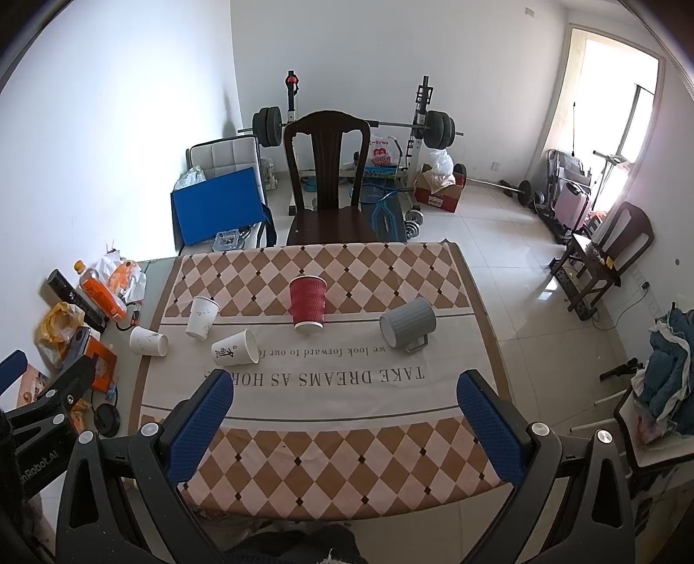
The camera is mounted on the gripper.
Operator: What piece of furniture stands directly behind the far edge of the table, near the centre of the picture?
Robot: A dark wooden chair
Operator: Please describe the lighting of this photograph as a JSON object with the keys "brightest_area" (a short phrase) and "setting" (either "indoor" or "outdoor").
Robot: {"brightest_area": "the window or doorway at the upper right", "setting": "indoor"}
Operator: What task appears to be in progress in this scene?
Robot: A two-armed robot appears to be set up to handle or arrange the cups on the table.
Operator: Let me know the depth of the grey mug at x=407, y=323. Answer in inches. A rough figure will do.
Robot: 21 inches.
